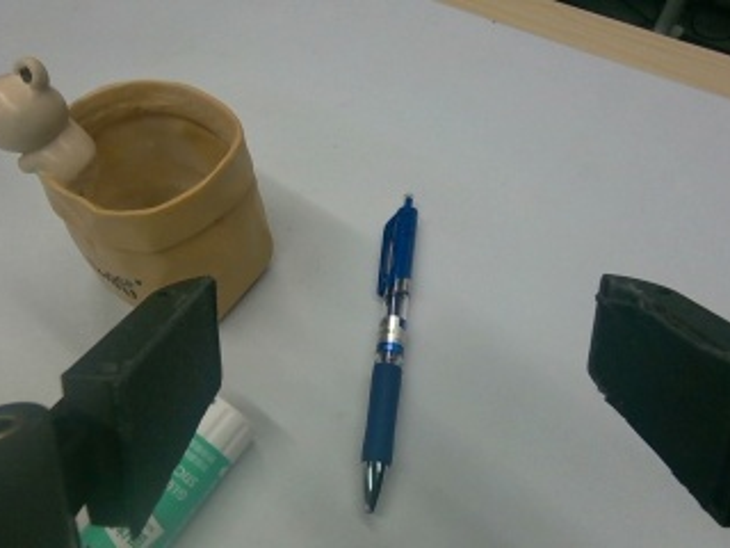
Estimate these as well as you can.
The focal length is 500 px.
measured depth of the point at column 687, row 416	2.9 inches
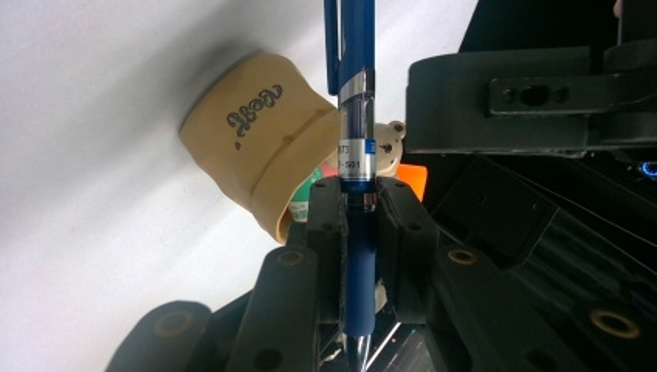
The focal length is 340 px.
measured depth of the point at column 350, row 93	3.3 inches
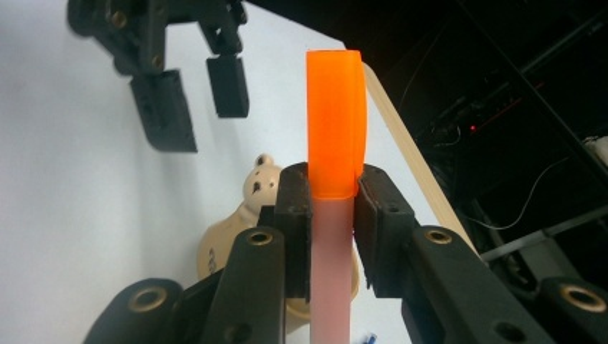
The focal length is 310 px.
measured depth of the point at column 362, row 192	3.5 inches
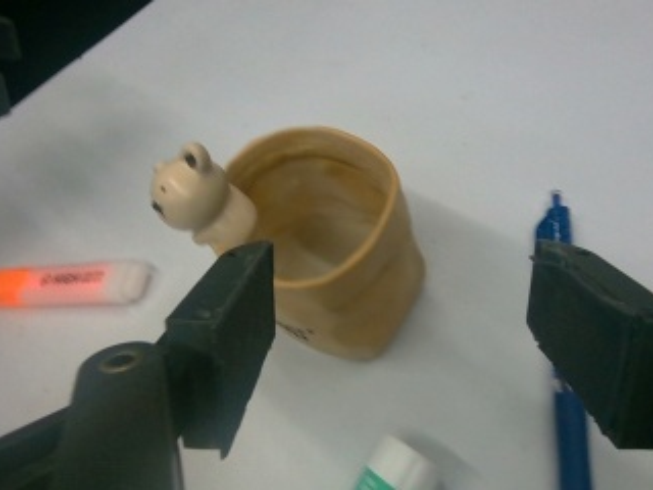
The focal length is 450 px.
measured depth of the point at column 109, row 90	16.0 inches
